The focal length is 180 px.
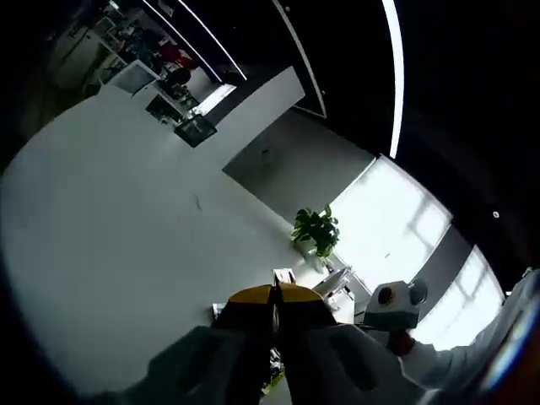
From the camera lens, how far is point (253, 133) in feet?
9.580

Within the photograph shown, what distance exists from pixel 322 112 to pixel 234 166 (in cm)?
223.3

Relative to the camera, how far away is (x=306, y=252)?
1.152 m

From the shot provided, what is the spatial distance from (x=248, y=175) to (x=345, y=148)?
197.8 cm

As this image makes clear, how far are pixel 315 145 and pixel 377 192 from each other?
1.484 m

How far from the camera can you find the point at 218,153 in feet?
9.217

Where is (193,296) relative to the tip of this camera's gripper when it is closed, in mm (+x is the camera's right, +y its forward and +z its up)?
(-111, 85, -83)

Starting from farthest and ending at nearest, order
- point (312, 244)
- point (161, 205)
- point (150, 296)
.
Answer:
point (312, 244)
point (161, 205)
point (150, 296)

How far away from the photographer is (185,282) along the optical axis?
0.219 m

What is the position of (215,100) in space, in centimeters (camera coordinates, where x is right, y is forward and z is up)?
(-180.1, 469.3, 317.7)

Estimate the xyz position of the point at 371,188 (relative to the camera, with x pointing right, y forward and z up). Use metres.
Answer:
(1.599, 2.578, 0.231)

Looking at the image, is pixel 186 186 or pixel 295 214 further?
pixel 295 214

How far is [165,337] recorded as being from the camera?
12.2cm

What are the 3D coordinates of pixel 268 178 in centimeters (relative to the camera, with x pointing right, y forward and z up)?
(-8.7, 336.2, 46.1)

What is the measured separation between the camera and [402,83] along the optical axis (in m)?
1.091

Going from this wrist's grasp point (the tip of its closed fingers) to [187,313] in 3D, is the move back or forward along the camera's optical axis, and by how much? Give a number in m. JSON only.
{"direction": "forward", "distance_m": 0.052}

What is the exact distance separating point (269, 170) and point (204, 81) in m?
4.318

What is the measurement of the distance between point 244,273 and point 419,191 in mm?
3035

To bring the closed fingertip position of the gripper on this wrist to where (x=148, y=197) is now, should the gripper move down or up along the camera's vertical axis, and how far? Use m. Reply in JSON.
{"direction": "up", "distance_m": 0.060}

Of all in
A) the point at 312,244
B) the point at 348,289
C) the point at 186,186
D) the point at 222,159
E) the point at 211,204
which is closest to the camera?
the point at 186,186

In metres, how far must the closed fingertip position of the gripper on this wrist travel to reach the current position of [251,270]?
0.329

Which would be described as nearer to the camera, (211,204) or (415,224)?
(211,204)

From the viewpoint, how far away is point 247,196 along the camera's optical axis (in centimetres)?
119.4

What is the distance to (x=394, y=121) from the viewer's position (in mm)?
1655

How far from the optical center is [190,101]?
9.646ft

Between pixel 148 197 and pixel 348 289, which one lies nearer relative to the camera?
pixel 148 197

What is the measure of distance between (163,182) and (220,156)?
2.664 metres
